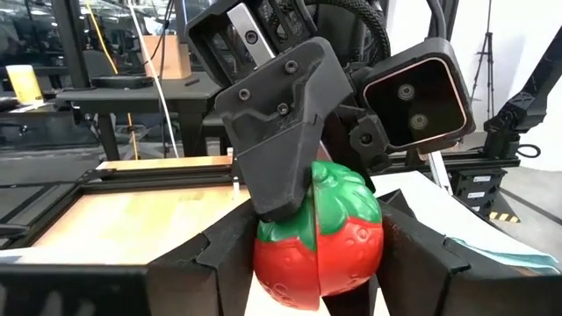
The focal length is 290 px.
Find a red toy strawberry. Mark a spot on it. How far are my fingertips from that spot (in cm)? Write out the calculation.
Where the fingertips would meet: pixel (310, 210), depth ≈ 11.0 cm
Red toy strawberry: pixel (320, 250), depth ≈ 7.7 cm
Ahead = object depth - fingertip depth = 7.7 - 11.0 = -3.3 cm
Right of the fingertips ≈ 0.0 cm
Down from the fingertips ≈ 0.5 cm
Distance = √(ahead² + right² + down²) = √((-3.3)² + 0.0² + 0.5²) = 3.3 cm
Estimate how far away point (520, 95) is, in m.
0.647
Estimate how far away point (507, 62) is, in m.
2.964
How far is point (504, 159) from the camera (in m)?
0.690
